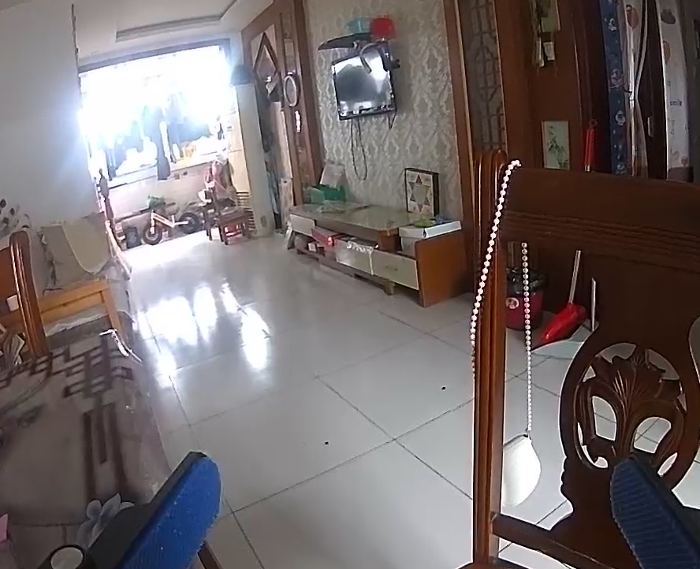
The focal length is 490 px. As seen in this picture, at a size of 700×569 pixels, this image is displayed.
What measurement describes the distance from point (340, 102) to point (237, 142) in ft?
6.128

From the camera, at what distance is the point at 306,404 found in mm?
1877

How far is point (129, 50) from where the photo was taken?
4.383 metres

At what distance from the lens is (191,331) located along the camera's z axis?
2.827 meters

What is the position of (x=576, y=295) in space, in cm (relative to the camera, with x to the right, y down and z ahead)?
(97.8, 3.5, 194.5)

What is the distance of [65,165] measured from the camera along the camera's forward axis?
3.223 m

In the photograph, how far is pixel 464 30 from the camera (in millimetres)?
2215

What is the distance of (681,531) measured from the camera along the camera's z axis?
64 millimetres

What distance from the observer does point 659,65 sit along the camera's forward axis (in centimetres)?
209.3

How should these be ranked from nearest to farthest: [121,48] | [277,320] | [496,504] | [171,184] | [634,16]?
[496,504]
[634,16]
[277,320]
[121,48]
[171,184]

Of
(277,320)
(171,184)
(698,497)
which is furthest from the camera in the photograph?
(171,184)

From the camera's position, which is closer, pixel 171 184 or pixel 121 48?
pixel 121 48

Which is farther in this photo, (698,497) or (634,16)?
(634,16)

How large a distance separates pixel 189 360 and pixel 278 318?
602 millimetres

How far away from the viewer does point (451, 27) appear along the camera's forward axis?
2.275 m

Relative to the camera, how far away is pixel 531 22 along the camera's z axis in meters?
1.905

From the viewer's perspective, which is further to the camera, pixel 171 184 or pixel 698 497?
pixel 171 184

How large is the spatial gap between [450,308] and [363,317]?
468mm

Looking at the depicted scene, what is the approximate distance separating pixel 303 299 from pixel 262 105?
9.106 ft

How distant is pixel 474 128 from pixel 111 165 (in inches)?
160.32

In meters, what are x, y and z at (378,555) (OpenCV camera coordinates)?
(0.057, 0.692, 1.105)

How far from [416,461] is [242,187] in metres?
4.277

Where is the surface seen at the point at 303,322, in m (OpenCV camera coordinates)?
(-0.263, 0.210, 2.700)
